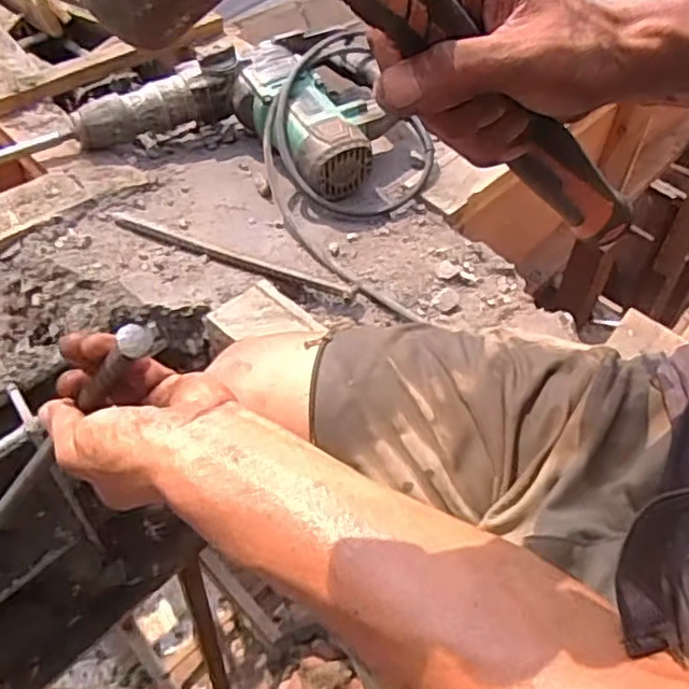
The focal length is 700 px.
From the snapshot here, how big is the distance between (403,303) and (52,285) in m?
0.334

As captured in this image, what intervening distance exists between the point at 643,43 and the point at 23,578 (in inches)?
28.14

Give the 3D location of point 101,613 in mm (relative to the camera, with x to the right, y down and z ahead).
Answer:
(-273, 299, 864)

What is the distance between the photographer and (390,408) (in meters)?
0.478

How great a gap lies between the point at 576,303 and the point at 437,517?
85.8 cm

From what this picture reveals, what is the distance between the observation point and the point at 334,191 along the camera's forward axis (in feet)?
2.454

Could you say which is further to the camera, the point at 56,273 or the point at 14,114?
the point at 14,114

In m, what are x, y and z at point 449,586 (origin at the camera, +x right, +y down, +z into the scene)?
(0.044, 0.097, 0.299)

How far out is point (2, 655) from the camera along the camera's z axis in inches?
29.96

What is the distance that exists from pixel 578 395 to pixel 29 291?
1.657 ft

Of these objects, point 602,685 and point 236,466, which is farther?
point 236,466

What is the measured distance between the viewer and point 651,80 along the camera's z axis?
30.0cm

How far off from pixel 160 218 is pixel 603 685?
603mm

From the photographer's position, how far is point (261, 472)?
339mm

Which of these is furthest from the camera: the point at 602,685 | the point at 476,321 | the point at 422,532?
the point at 476,321

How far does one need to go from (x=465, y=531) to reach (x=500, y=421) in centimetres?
15.3

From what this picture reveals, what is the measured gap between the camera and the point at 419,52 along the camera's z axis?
0.831 feet

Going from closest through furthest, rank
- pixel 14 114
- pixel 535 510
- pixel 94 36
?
1. pixel 535 510
2. pixel 14 114
3. pixel 94 36

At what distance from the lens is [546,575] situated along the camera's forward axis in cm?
30.9

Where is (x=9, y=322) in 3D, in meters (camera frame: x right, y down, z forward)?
(-0.304, -0.025, 0.665)

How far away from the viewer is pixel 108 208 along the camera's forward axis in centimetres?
72.9

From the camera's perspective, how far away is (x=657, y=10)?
29.4cm

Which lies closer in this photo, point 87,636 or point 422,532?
point 422,532
